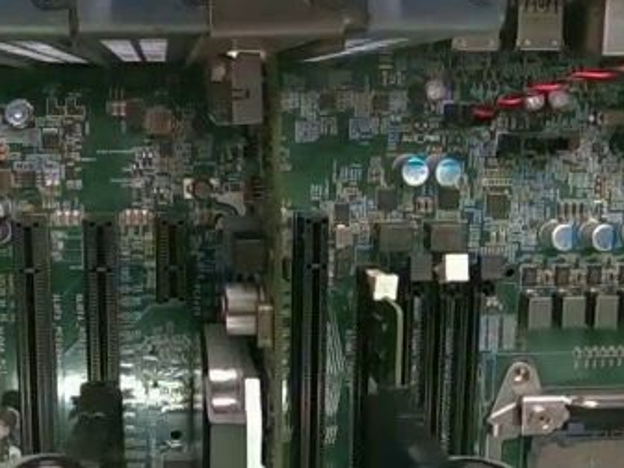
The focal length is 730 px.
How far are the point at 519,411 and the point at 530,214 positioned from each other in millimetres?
61

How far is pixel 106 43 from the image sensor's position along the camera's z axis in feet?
0.384

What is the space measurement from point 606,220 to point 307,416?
0.109m

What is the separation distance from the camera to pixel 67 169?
0.203 m

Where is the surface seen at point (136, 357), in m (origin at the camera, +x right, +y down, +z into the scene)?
(-0.053, 0.037, 0.217)

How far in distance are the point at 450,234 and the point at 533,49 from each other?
57 mm

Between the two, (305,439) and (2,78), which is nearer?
(2,78)

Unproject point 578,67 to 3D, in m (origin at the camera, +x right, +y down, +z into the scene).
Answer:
(0.077, -0.049, 0.224)

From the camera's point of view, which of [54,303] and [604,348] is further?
[604,348]

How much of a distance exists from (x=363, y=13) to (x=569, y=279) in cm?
15.8

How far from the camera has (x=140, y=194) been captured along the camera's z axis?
20.9 centimetres

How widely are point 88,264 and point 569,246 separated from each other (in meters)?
0.141

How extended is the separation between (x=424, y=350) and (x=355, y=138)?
68mm

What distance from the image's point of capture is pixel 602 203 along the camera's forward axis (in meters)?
0.237

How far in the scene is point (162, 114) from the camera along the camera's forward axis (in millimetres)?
205

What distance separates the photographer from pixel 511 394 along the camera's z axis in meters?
0.242

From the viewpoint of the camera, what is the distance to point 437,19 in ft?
0.347

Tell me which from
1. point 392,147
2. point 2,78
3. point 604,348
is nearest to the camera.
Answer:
point 2,78

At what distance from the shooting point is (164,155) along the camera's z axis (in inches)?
8.19

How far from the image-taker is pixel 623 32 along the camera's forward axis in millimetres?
199

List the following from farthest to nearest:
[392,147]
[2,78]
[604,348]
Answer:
[604,348], [392,147], [2,78]

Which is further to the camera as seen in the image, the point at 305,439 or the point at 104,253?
the point at 305,439

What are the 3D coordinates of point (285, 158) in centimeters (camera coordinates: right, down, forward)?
(-0.8, -2.2, 21.5)
